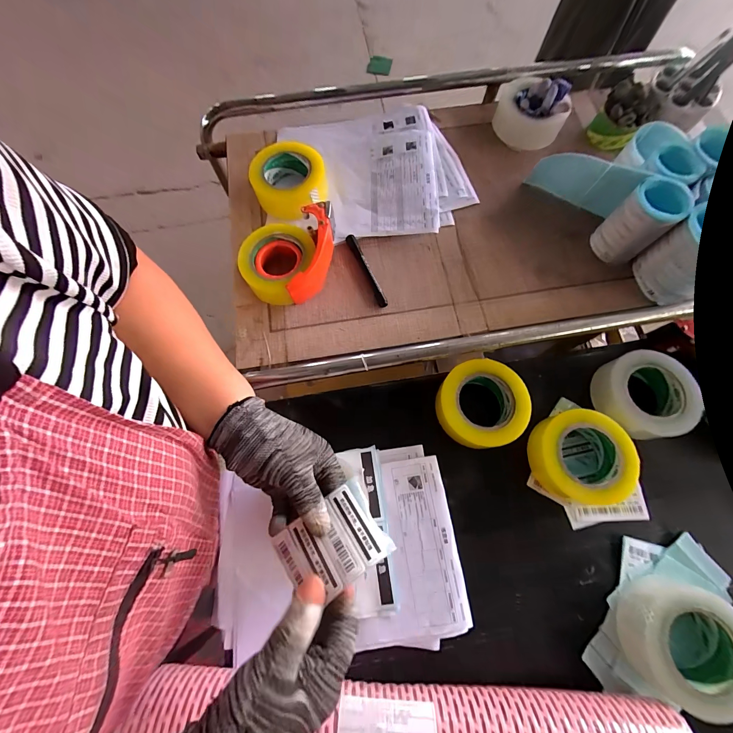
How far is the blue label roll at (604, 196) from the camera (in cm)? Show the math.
Opposite edges: (544, 157), (638, 255)
Actual size parallel to the image plane ≈ 21.4 cm
Apparent size = √((638 - 544)² + (255 - 157)²) = 136 px
Focal length ≈ 320 px
Depth = focal length · actual size / apparent size = 320 · 21.4 / 136 = 50.4 cm
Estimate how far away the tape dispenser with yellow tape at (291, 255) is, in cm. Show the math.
Opposite edges: (304, 207), (304, 302)
Actual size parallel to the image plane ≈ 15.1 cm
Apparent size = 302 - 207 = 95 px
Depth = focal length · actual size / apparent size = 320 · 15.1 / 95 = 50.9 cm
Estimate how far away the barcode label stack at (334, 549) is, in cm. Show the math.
Opposite edges: (289, 578), (372, 517)
Actual size parallel to the image plane ≈ 9.0 cm
Apparent size = √((372 - 289)² + (578 - 517)²) = 103 px
Depth = focal length · actual size / apparent size = 320 · 9.0 / 103 = 28.0 cm
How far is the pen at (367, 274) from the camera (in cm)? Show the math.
Opposite edges: (348, 235), (384, 308)
Actual size parallel to the image plane ≈ 13.1 cm
Apparent size = √((384 - 348)² + (308 - 235)²) = 81 px
Depth = focal length · actual size / apparent size = 320 · 13.1 / 81 = 51.8 cm
